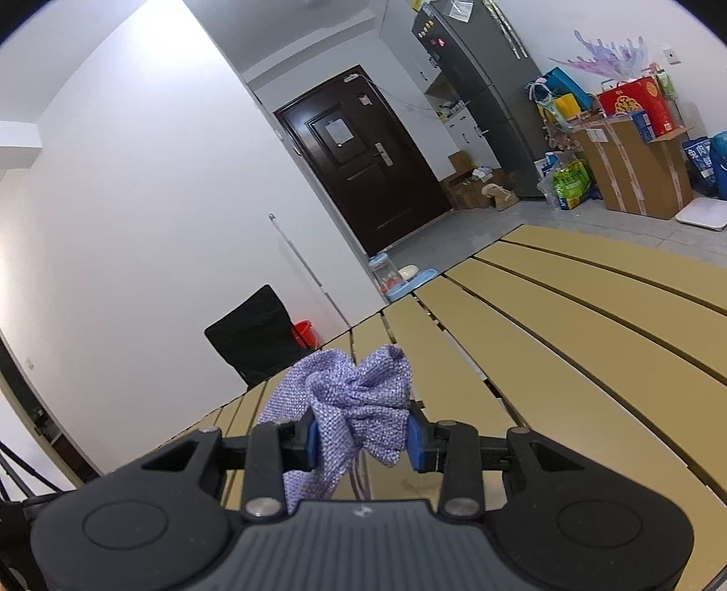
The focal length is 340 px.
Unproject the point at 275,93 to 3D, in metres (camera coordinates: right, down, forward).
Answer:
(-1.073, -2.809, 3.223)

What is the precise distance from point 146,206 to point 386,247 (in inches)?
109.88

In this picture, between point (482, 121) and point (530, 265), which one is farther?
point (482, 121)

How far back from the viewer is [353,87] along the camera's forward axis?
3233mm

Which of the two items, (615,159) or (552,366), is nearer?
(552,366)

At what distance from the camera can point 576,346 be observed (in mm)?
220

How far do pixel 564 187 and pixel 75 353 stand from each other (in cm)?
346.1

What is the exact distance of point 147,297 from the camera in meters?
1.656

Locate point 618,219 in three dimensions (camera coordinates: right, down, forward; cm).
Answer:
(129.4, -55.5, 130.2)

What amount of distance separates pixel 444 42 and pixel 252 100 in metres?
1.563

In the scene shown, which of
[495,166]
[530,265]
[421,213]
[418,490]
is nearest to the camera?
[418,490]

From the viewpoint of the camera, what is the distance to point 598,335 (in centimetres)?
21.4

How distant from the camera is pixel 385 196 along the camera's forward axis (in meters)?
3.687

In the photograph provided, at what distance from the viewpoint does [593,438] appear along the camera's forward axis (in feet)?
0.499

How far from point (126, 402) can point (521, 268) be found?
2.422 metres

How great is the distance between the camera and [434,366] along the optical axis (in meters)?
0.320

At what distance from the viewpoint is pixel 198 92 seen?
1.321 m

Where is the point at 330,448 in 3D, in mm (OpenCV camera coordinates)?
(-12, 41, 111)

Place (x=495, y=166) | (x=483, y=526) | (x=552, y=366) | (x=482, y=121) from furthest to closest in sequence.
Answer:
1. (x=495, y=166)
2. (x=482, y=121)
3. (x=552, y=366)
4. (x=483, y=526)

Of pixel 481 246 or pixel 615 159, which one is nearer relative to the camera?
pixel 615 159

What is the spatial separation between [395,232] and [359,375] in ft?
12.731

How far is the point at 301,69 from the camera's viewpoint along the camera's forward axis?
10.234 ft

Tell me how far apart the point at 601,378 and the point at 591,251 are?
0.204 m
